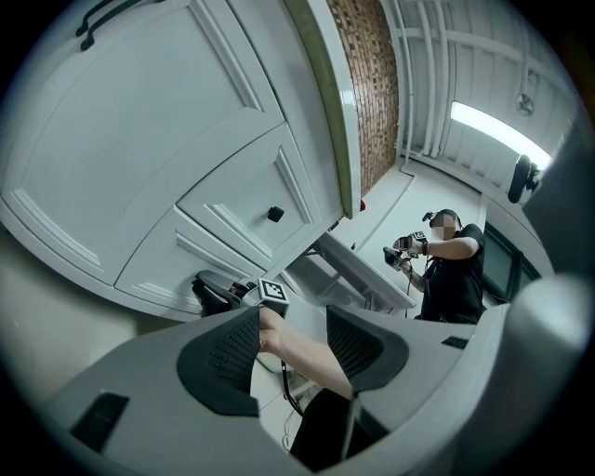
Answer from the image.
Which is the far one, point (405, 175) or point (288, 287)? Reply in plain English.
I'd go with point (405, 175).
How much distance separates the camera from point (321, 187)? Give it in cm. Round it. Reply in plain English.
It's 33 cm away.
closest to cam between point (353, 179) and point (330, 257)? Reply in plain English.
Going with point (353, 179).
Please identify which of point (315, 324) and point (302, 259) is nearest the camera. Reply in plain English.
Point (315, 324) is closer to the camera.
